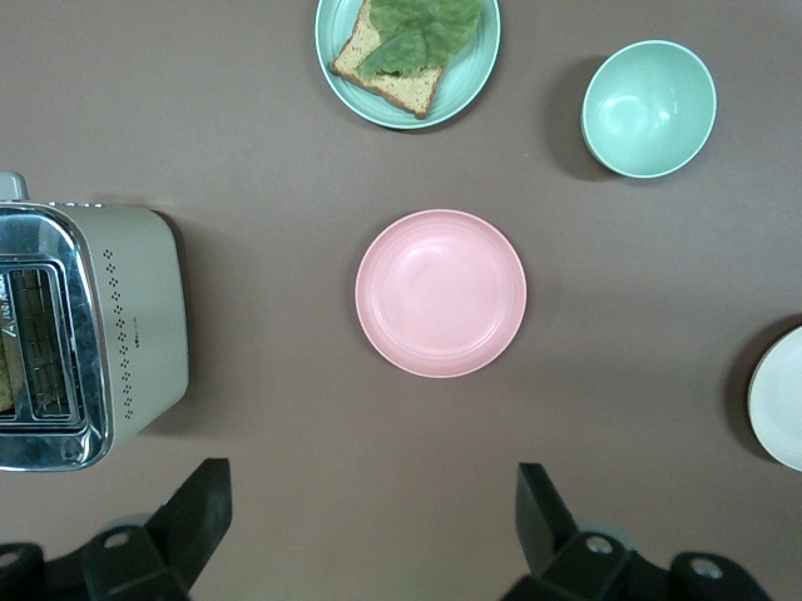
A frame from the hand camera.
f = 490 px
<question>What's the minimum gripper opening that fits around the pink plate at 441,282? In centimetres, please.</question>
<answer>Approx. 20.0 centimetres.</answer>
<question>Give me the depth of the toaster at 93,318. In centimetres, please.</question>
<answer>Approx. 43.0 centimetres.</answer>
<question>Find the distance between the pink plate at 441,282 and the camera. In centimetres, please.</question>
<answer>Approx. 58.6 centimetres.</answer>
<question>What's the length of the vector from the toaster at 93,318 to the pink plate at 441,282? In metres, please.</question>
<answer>Approx. 0.360 metres.</answer>
